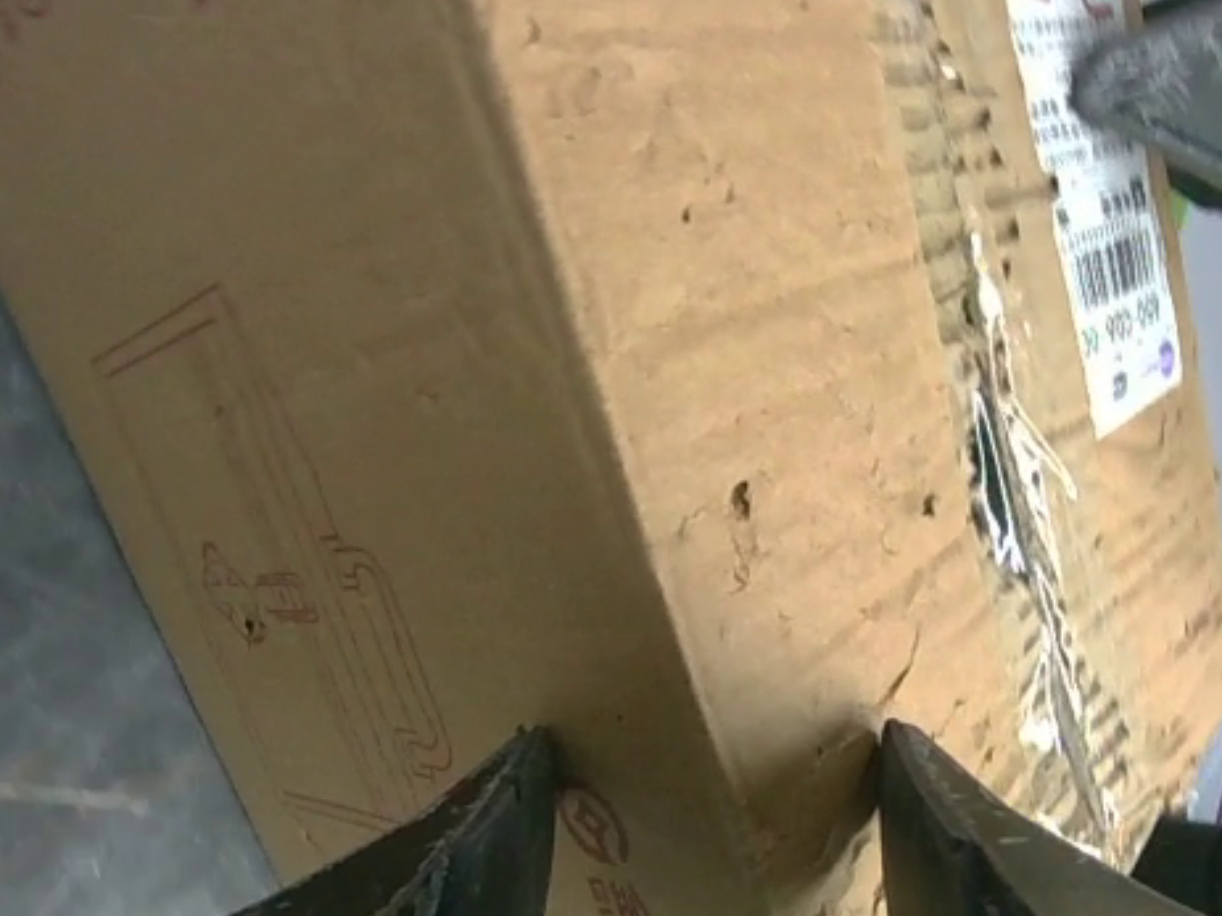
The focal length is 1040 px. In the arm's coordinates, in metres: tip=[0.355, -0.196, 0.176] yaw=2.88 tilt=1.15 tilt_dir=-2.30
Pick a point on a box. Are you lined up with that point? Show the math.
Box: at (669, 370)
Where the gripper would land if lowered straight down: (712, 747)
Offset right in the image ≈ -0.028 m
Offset up in the image ≈ 0.043 m
Image right, in the arm's axes = (cos(yaw), sin(yaw)) = (cos(2.88), sin(2.88)) = (-0.966, 0.259)
Image up, in the arm's axes = (-sin(yaw), cos(yaw)) = (-0.259, -0.966)
Move = offset right × image right + offset up × image up = -0.028 × (-0.966, 0.259) + 0.043 × (-0.259, -0.966) = (0.016, -0.049) m
Goal = tip + move = (0.355, -0.196) + (0.016, -0.049) = (0.371, -0.245) m
Distance to move = √(0.016² + (-0.049)²) = 0.052 m
Lined up (within 0.02 m)? 0.052 ≥ 0.02, so no
